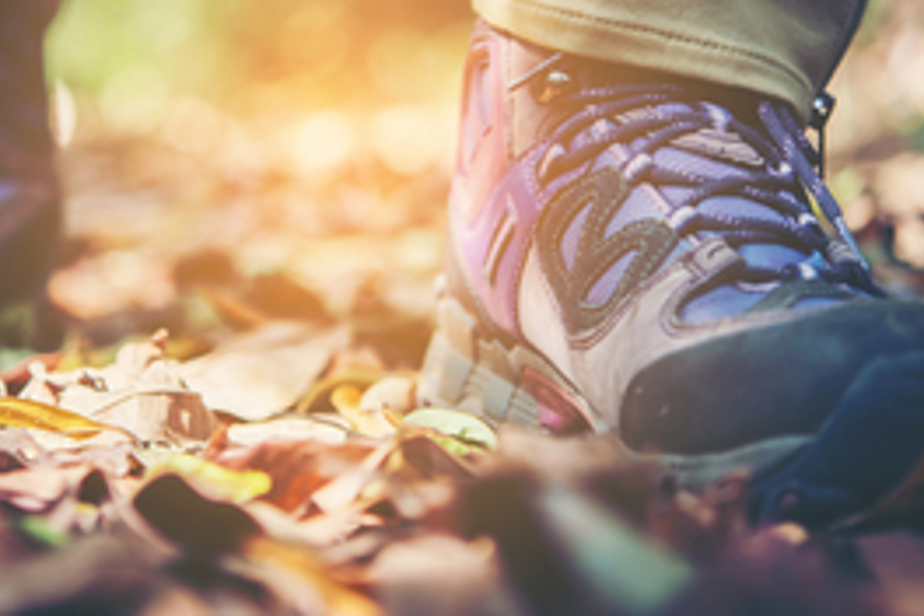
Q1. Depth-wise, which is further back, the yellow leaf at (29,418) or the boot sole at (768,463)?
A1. the yellow leaf

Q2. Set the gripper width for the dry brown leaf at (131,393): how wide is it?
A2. approx. 3.6cm

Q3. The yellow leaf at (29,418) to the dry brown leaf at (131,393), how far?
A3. approx. 4.0cm

